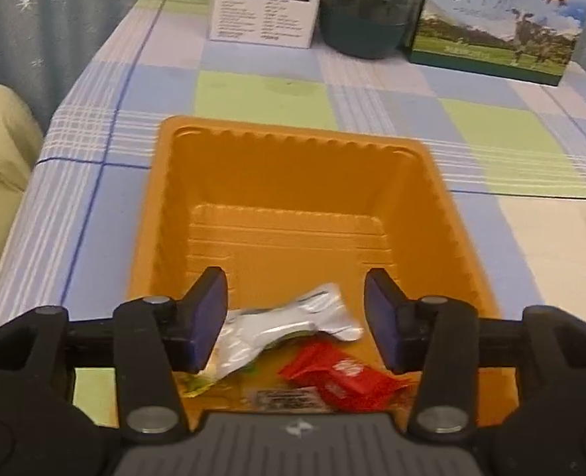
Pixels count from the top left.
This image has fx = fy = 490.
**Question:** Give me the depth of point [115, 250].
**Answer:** 34.9 cm.

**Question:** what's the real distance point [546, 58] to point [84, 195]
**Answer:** Roughly 66.7 cm in a straight line.

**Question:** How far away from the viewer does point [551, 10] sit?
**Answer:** I'd say 59.5 cm.

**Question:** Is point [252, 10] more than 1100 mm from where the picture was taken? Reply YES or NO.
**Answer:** NO

